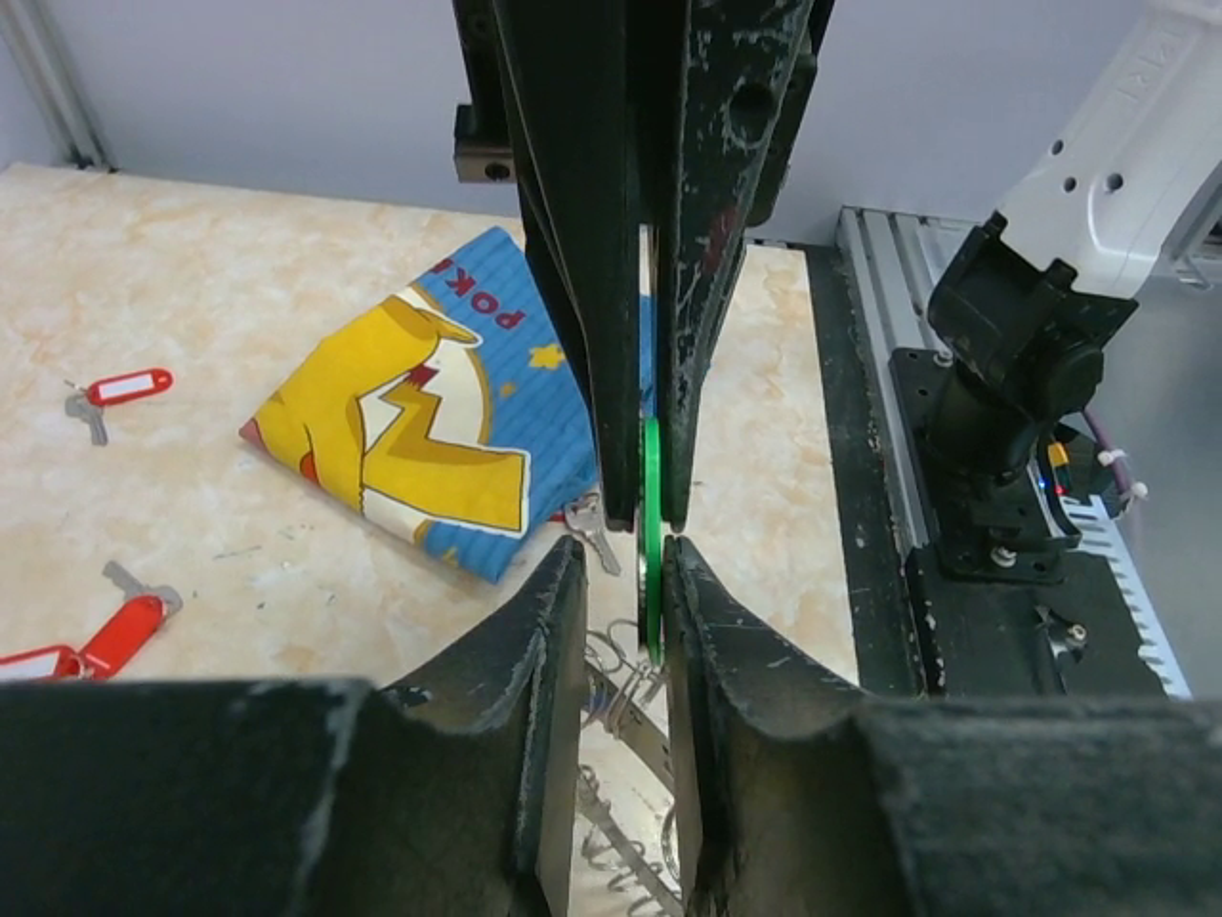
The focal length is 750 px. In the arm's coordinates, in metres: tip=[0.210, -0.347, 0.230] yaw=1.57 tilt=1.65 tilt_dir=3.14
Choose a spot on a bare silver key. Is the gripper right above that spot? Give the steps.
Bare silver key: pixel (583, 514)
Where the gripper would land: (625, 555)
Gap right in the image: about -0.023 m
Gap up in the image: about 0.187 m
Image right, in the arm's axes = (cos(yaw), sin(yaw)) = (cos(1.57), sin(1.57)) = (0.001, 1.000)
Image up, in the arm's axes = (-sin(yaw), cos(yaw)) = (-1.000, 0.001)
Move = gap right * image right + gap up * image up = -0.023 * (0.001, 1.000) + 0.187 * (-1.000, 0.001) = (-0.187, -0.023) m
Goal = tip + move = (0.210, -0.347) + (-0.187, -0.023) = (0.023, -0.370) m
Distance to move = sqrt((-0.187)^2 + (-0.023)^2) = 0.188 m
Lined up (within 0.02 m)? 0.188 >= 0.02, so no
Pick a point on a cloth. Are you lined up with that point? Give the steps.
Cloth: pixel (434, 415)
Where the gripper would land: (625, 555)
Gap right in the image: about -0.113 m
Gap up in the image: about 0.240 m
Image right, in the arm's axes = (cos(yaw), sin(yaw)) = (cos(1.57), sin(1.57)) = (0.001, 1.000)
Image up, in the arm's axes = (-sin(yaw), cos(yaw)) = (-1.000, 0.001)
Move = gap right * image right + gap up * image up = -0.113 * (0.001, 1.000) + 0.240 * (-1.000, 0.001) = (-0.240, -0.113) m
Goal = tip + move = (0.210, -0.347) + (-0.240, -0.113) = (-0.030, -0.460) m
Distance to move = sqrt((-0.240)^2 + (-0.113)^2) = 0.265 m
Lined up (within 0.02 m)? 0.265 >= 0.02, so no
